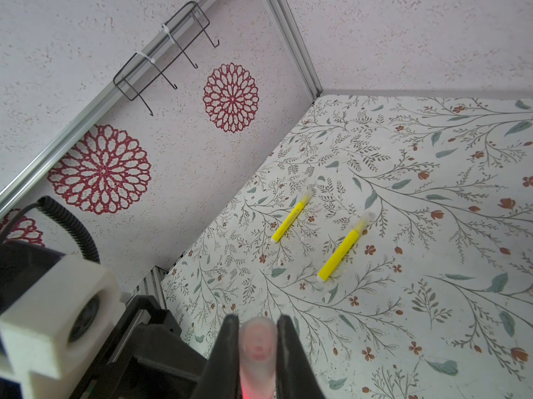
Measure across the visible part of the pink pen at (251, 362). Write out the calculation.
Actual size: about 1.1 cm
Endpoints: (239, 362), (275, 362)
Apparent size = 275 - 239 = 36 px
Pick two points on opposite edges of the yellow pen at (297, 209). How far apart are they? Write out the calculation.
Actual size: about 12.7 cm
Endpoints: (274, 240), (311, 191)
Apparent size = sqrt((311 - 274)^2 + (240 - 191)^2) = 61 px
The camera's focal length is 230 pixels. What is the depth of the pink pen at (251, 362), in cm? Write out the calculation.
Distance = focal length * actual size / apparent size = 230 * 1.1 / 36 = 7.0 cm
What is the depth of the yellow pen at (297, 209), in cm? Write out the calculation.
Distance = focal length * actual size / apparent size = 230 * 12.7 / 61 = 47.9 cm
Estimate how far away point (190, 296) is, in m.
0.54
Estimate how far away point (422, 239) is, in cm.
33.3
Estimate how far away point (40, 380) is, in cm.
9.3
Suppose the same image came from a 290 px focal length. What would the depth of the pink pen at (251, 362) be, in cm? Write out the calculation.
Distance = focal length * actual size / apparent size = 290 * 1.1 / 36 = 8.9 cm
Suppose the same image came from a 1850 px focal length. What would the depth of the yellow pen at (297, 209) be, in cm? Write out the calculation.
Distance = focal length * actual size / apparent size = 1850 * 12.7 / 61 = 385.2 cm
